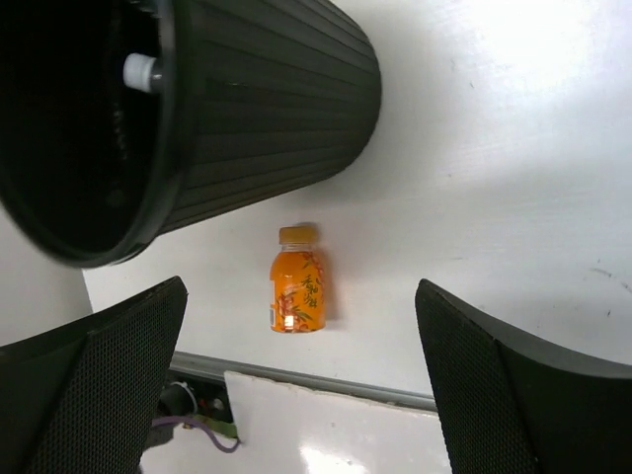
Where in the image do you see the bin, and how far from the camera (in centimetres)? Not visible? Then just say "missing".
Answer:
(x=276, y=108), 22.1 cm
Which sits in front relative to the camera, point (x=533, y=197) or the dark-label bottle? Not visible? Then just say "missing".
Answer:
missing
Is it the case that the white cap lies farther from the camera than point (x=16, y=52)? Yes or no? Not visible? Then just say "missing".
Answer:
Yes.
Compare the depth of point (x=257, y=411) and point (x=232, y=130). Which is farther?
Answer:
point (x=257, y=411)
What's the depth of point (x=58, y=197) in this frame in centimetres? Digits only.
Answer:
29.4
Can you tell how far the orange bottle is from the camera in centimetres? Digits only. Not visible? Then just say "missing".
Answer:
41.9
